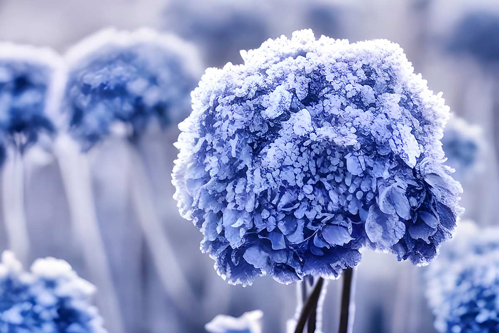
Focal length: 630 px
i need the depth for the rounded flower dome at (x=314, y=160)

35.9 cm

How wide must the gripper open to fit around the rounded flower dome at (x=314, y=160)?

15.5 cm

